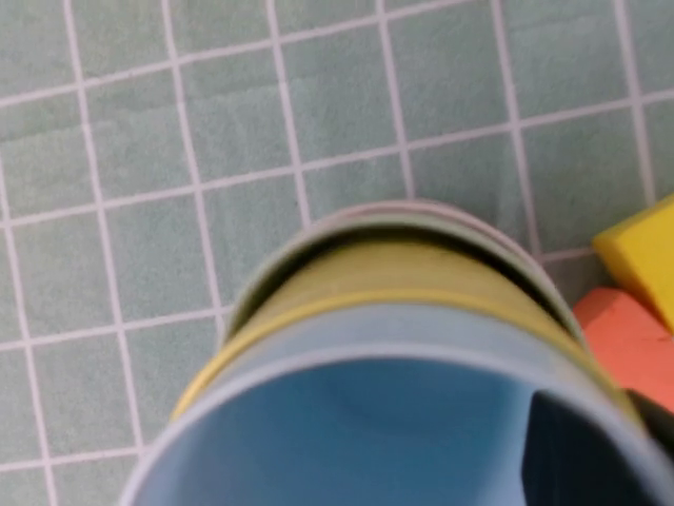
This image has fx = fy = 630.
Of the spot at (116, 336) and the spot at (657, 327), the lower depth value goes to the spot at (657, 327).
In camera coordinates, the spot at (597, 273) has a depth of two hundred thirty millimetres.
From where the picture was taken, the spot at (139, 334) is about two hundred fifty-eight millimetres away.
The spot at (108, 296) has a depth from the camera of two hundred sixty millimetres.
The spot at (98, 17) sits two hundred fifty-five millimetres from the camera.
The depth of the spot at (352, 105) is two hundred forty-two millimetres.
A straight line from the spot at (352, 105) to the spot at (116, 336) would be one hundred thirty-two millimetres long.
